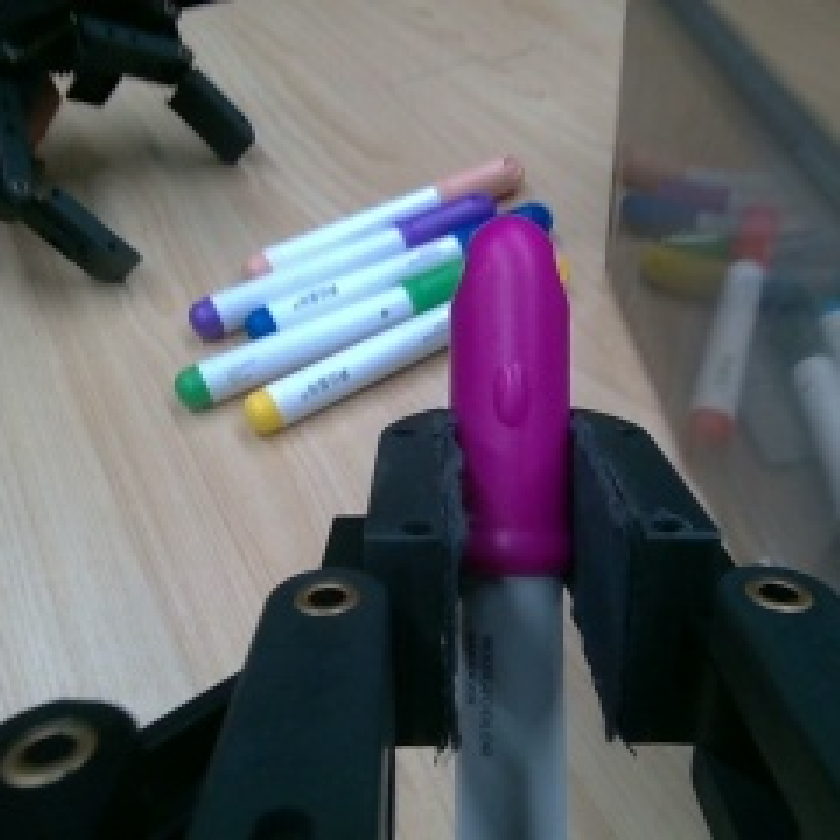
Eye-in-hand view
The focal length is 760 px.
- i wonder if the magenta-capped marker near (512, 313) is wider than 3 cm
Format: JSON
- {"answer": false}
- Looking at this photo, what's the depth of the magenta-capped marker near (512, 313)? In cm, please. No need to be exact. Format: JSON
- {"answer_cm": 11}
